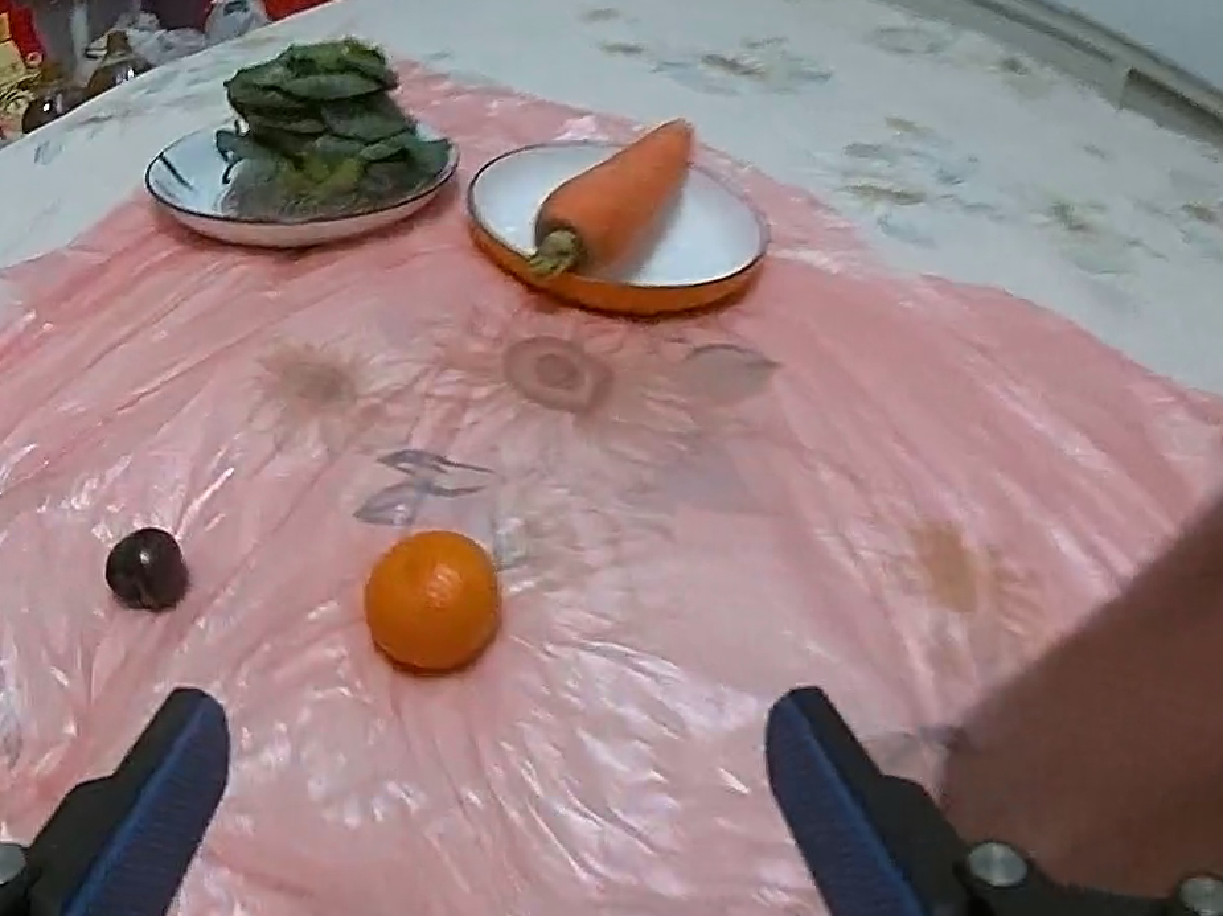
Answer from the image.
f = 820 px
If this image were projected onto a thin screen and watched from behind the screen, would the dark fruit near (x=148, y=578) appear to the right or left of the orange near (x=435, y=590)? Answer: right
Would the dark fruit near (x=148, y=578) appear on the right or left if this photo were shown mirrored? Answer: right
